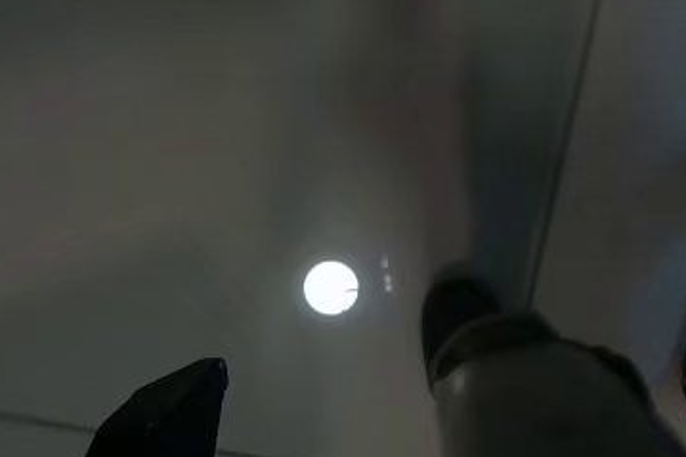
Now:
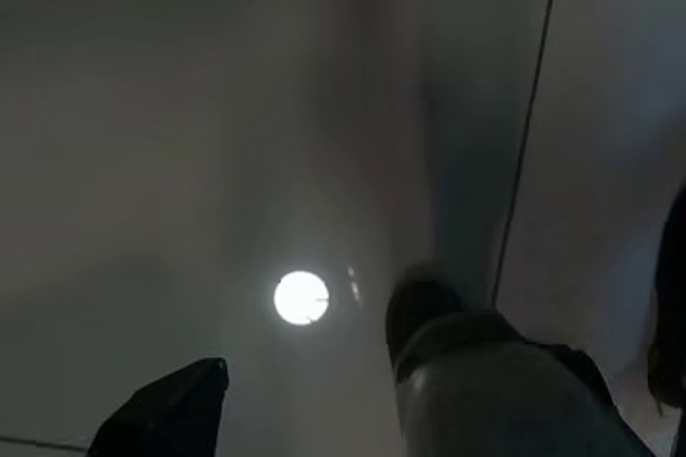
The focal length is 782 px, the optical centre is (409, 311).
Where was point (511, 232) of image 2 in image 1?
[548, 231]
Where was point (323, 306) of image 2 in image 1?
[354, 297]
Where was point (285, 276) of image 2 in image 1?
[315, 266]
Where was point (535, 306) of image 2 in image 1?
[571, 307]
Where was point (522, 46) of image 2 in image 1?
[567, 43]
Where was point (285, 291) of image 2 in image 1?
[315, 281]
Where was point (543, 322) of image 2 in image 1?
[578, 322]
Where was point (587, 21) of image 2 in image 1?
[634, 20]
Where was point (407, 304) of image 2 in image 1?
[442, 301]
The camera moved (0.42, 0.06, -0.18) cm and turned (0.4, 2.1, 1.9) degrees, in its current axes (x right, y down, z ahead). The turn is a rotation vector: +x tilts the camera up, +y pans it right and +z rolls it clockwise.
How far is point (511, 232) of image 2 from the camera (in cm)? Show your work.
Match in image 1: (548, 231)
Lens distortion: small
With the camera's turn undone = (548, 231) rotated by (-0.4, -2.1, -1.9) degrees = (516, 233)
Parallax in x = 516 - 511 = 5 px, too small to triangulate
Estimated depth ≈ 61.2 cm
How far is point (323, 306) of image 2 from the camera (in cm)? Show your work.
Match in image 1: (354, 297)
Lens distortion: small
With the camera's turn undone = (354, 297) rotated by (-0.4, -2.1, -1.9) degrees = (325, 305)
Parallax in x = 325 - 323 = 2 px, too small to triangulate
Estimated depth ≈ 60.2 cm
